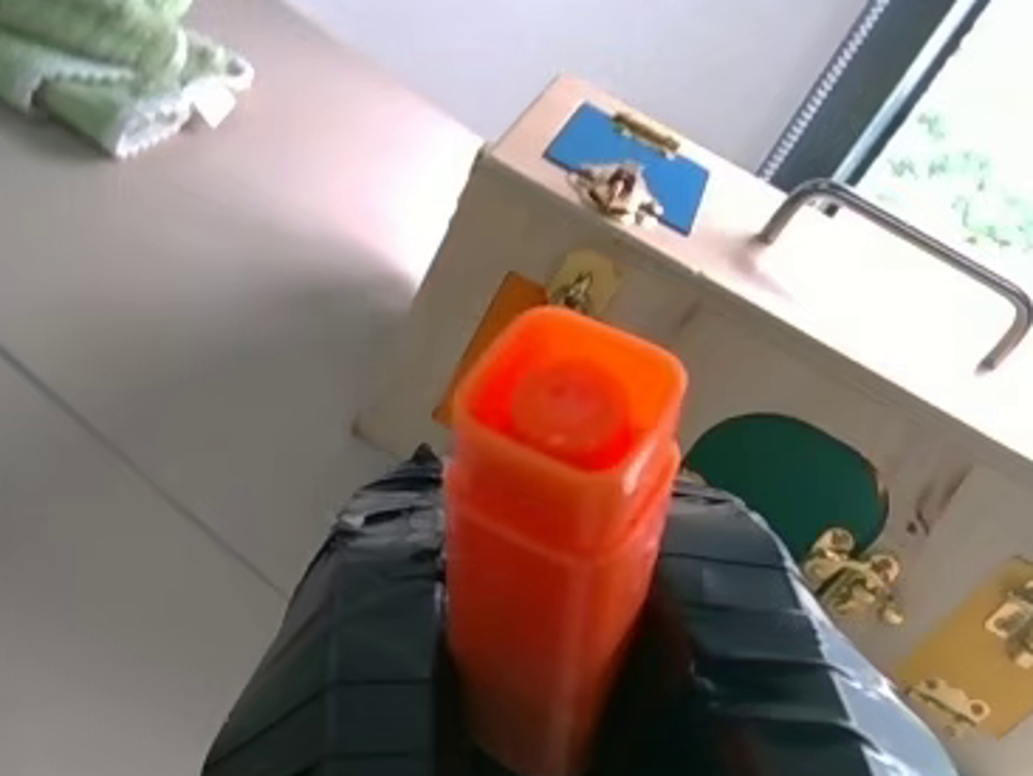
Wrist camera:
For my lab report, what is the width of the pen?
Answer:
about 13 mm
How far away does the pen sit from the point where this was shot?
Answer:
about 61 mm
